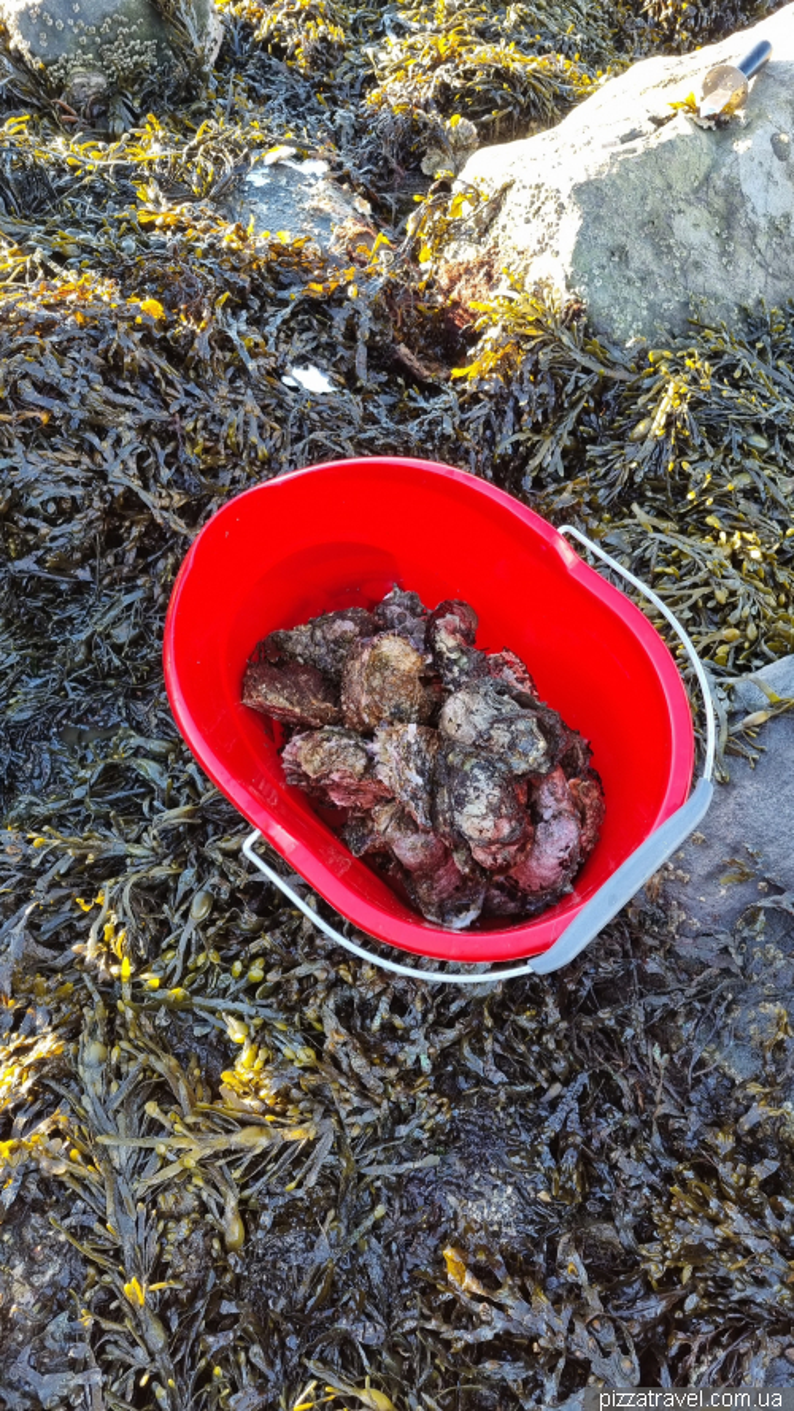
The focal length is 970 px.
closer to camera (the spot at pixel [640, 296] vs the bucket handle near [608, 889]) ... The bucket handle near [608, 889].
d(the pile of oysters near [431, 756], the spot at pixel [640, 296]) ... 48.5 centimetres.
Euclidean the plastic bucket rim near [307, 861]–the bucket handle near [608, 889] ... 17.3 centimetres.
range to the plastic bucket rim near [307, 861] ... 56.4 centimetres.
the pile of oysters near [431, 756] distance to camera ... 60.8 centimetres.
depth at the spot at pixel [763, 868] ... 67.0 centimetres.
